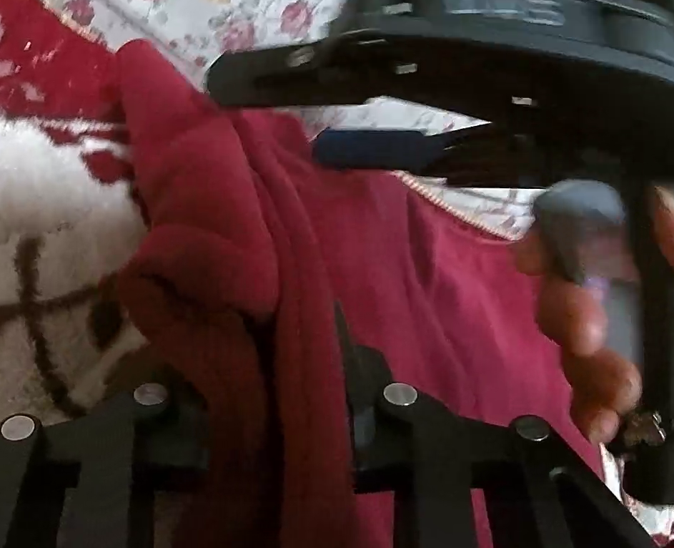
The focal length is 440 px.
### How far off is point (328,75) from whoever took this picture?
Somewhere near 10.0 centimetres.

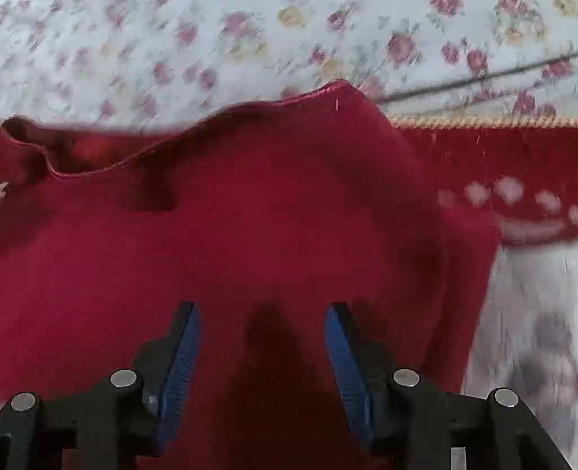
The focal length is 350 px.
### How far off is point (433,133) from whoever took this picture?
Somewhere near 27.0 centimetres.

